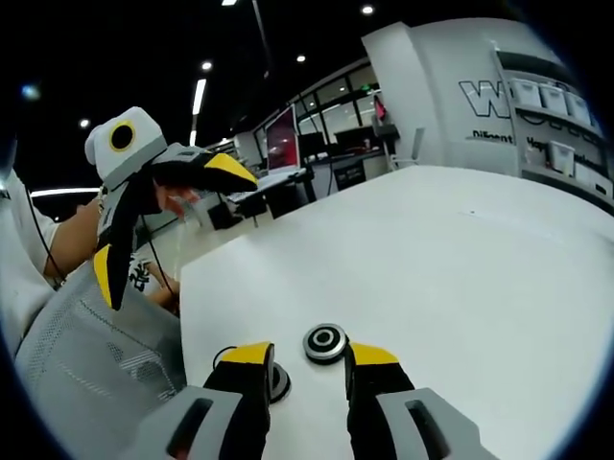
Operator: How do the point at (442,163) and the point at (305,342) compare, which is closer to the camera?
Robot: the point at (305,342)
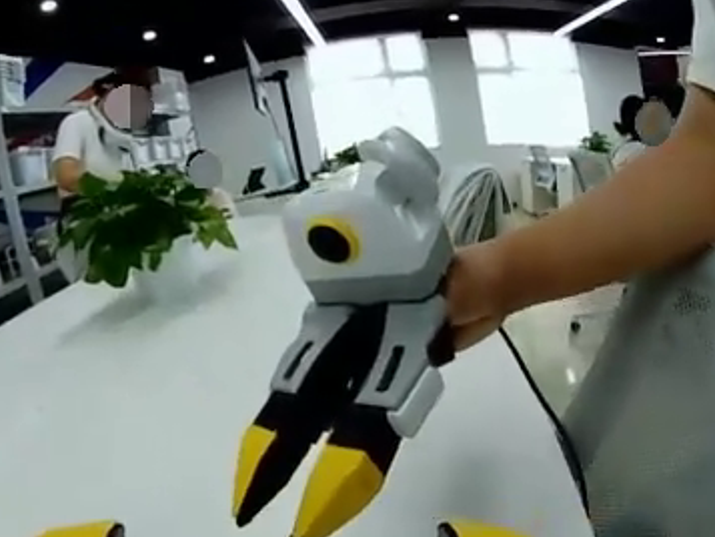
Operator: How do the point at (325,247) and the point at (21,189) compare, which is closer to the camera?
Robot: the point at (325,247)
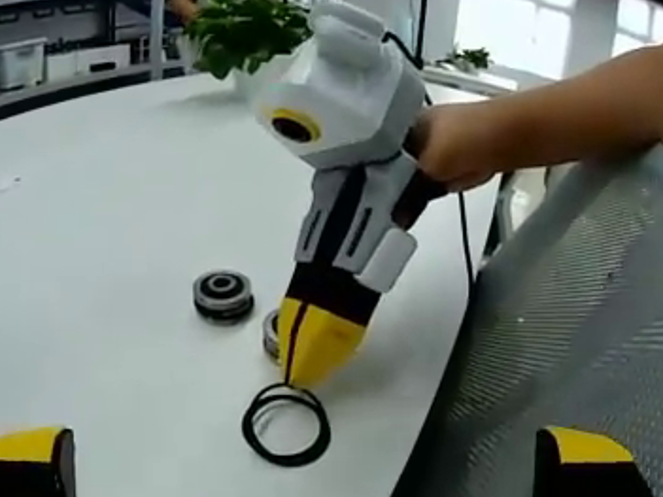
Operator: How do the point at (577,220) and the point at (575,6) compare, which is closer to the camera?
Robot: the point at (577,220)
